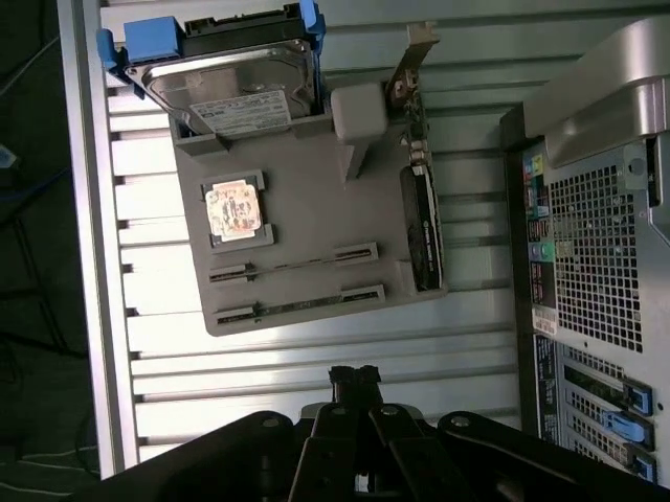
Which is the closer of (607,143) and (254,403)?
(607,143)

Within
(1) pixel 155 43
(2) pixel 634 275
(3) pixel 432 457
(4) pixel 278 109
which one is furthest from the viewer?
(4) pixel 278 109

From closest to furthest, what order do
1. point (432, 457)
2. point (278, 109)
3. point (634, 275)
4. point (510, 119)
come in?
point (432, 457), point (634, 275), point (278, 109), point (510, 119)

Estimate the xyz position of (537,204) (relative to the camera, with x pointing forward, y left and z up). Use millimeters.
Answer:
(336, -167, 42)

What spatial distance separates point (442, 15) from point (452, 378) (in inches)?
12.97

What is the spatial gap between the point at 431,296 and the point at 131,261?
0.27 meters

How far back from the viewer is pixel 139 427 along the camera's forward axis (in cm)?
37.5

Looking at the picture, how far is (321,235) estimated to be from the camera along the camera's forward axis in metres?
0.36

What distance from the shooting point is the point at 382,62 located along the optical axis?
0.37 m

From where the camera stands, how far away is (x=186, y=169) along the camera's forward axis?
0.36m

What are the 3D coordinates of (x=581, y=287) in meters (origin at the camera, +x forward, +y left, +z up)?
(0.285, -0.172, -0.022)

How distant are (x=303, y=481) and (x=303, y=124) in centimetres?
29.5

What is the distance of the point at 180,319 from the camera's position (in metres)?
0.37

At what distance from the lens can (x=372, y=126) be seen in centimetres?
22.6

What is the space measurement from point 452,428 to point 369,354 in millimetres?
277

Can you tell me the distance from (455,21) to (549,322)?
27.7 centimetres

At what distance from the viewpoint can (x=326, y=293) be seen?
0.36 meters

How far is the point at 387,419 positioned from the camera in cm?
10.5

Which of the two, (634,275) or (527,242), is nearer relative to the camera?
(634,275)

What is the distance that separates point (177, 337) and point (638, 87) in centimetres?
37.7

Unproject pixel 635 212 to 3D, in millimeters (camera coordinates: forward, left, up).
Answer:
(228, -169, 24)

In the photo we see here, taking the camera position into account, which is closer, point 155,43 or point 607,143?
point 155,43

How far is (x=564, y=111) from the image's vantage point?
265 mm
